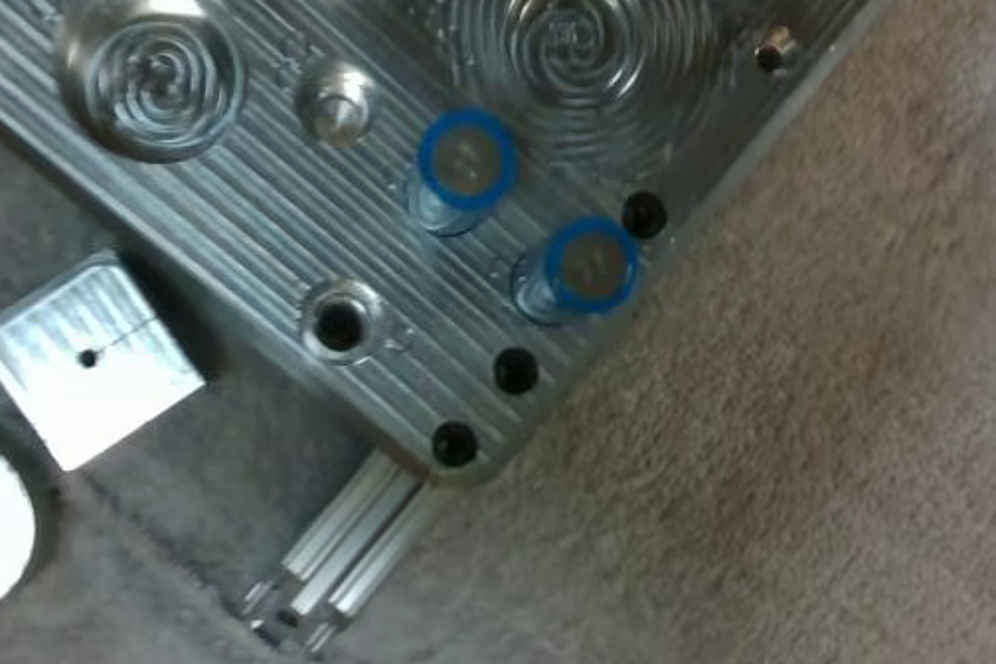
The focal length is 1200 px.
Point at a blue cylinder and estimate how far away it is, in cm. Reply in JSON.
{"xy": [463, 176], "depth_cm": 22.2}
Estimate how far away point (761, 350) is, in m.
0.338
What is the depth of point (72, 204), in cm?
31.5
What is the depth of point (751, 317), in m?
0.337
